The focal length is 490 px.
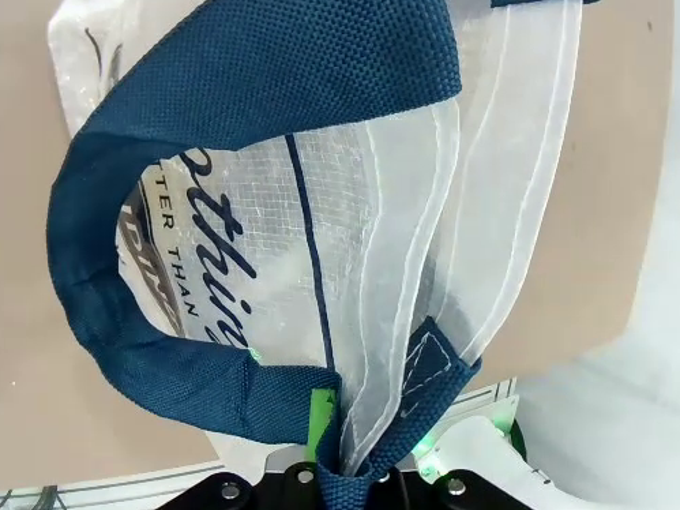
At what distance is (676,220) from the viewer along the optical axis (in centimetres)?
63.3

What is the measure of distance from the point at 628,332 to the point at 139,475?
745mm

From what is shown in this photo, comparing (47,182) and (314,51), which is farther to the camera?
(47,182)

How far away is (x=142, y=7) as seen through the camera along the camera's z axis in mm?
261

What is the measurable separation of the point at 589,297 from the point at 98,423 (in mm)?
579

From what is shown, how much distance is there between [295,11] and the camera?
0.082m

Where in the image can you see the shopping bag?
(327, 207)

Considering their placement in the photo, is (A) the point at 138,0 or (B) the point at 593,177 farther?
(B) the point at 593,177

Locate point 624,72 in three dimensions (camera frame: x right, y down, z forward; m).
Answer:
(0.332, -0.216, 0.487)

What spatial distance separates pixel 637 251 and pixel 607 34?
0.314 meters

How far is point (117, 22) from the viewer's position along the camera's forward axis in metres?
0.264

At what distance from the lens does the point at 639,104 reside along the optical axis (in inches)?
20.31

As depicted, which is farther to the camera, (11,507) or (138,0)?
(11,507)

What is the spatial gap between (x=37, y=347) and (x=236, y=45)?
1.047 feet

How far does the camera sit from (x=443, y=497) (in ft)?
0.304

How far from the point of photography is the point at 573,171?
491 mm

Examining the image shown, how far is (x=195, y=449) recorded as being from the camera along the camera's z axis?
0.401 meters

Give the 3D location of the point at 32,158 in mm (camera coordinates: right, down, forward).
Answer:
(-204, -65, 281)
